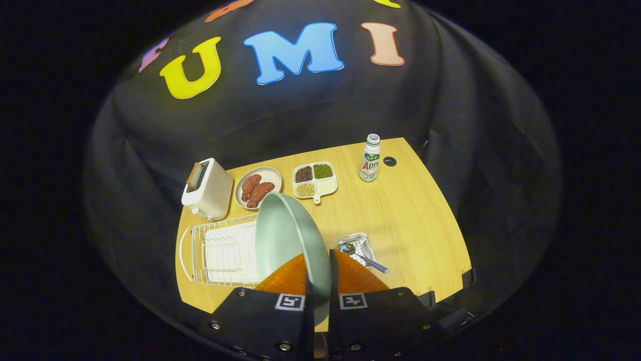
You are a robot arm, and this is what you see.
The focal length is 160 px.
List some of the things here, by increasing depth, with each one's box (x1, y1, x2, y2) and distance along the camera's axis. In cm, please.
- small metal tray: [338, 233, 376, 268]; 39.9 cm
- bread slice: [186, 162, 203, 190]; 43.3 cm
- white wire dish rack: [179, 215, 262, 288]; 44.0 cm
- white toaster: [182, 158, 233, 221]; 44.4 cm
- white bottle: [359, 134, 380, 182]; 52.6 cm
- white divided plate: [292, 161, 338, 205]; 56.5 cm
- brown sausage: [247, 182, 275, 208]; 57.6 cm
- brown sausage: [241, 174, 262, 202]; 59.1 cm
- white divided plate: [234, 166, 282, 211]; 62.9 cm

